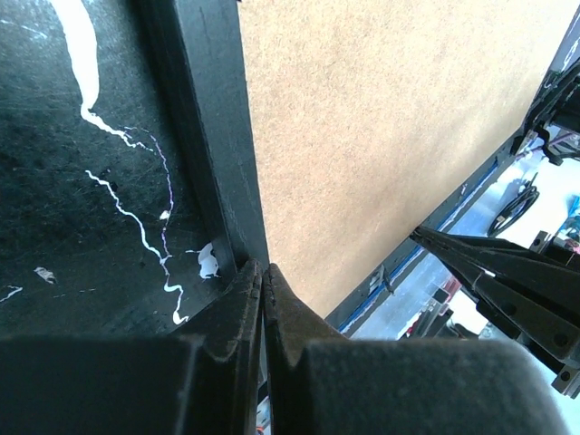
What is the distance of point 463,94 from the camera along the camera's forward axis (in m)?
0.24

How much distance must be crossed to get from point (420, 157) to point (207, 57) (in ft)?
0.62

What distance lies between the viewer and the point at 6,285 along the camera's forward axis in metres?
0.09

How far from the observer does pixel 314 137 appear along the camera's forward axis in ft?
0.48

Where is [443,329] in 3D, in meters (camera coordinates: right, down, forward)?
(0.425, 0.311, 1.107)

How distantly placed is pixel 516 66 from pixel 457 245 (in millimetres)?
143

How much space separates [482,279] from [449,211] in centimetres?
20.3

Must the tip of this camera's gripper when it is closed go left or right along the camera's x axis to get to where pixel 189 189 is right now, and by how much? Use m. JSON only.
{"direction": "left", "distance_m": 0.021}

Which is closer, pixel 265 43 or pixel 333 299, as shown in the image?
pixel 265 43

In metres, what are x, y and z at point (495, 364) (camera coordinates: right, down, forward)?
(0.017, 0.012, 0.033)

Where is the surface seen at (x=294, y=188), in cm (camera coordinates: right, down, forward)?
(0.1, -1.1, 15.4)

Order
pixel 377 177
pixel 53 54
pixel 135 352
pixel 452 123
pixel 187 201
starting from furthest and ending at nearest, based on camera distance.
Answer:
1. pixel 452 123
2. pixel 377 177
3. pixel 187 201
4. pixel 53 54
5. pixel 135 352

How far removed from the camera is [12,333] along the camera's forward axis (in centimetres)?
10.2

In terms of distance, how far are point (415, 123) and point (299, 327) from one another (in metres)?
0.16

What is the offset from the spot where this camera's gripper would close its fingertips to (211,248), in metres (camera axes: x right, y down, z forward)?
(-0.019, -0.007, 0.001)

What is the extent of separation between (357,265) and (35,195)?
0.723 feet

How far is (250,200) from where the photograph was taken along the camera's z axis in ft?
0.42

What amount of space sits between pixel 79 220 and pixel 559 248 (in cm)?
31.4

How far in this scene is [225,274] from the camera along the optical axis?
0.16 metres

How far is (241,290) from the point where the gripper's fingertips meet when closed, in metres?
0.04

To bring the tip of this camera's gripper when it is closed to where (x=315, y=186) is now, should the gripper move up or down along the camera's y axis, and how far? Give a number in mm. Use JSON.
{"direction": "up", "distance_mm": 32}

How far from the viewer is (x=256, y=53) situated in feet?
0.33

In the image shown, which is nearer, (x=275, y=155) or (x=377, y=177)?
(x=275, y=155)

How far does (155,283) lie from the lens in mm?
136

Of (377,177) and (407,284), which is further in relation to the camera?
(407,284)

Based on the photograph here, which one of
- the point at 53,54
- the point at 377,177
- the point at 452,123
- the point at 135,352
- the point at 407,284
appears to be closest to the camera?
the point at 135,352

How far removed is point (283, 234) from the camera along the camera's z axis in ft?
0.55
